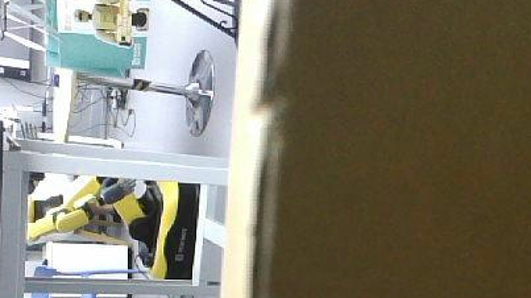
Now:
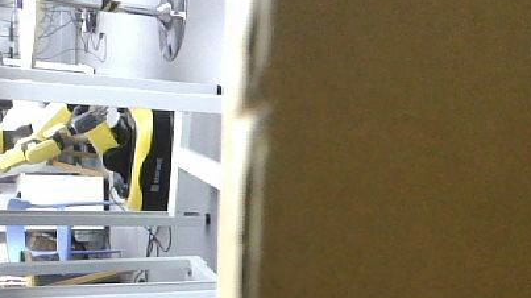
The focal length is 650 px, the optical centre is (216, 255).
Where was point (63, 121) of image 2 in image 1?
[93, 192]
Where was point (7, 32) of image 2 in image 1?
[40, 107]
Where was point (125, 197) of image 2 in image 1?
[150, 265]
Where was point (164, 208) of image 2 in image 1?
[187, 277]
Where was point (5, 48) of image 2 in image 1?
[39, 122]
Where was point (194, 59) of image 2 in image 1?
[218, 135]
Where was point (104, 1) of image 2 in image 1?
[136, 81]
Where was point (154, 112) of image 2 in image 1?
[181, 185]
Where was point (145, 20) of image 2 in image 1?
[174, 98]
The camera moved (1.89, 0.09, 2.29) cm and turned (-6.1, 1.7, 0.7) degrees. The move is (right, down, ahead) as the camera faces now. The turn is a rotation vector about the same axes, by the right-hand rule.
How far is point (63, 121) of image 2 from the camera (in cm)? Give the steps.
Match in image 1: (93, 192)
Lens distortion: small
Corrected for the turn = (93, 192) rotated by (6.1, -1.7, -0.7) degrees = (70, 122)
Shift in x = 70 - 63 = 7 px, too small to triangulate
Estimated depth ≈ 313.7 cm
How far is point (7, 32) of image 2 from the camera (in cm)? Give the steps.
Match in image 1: (40, 107)
Lens distortion: small
Corrected for the turn = (40, 107) rotated by (6.1, -1.7, -0.7) degrees = (11, 33)
Shift in x = 11 - 7 = 4 px, too small to triangulate
Estimated depth ≈ 522.1 cm
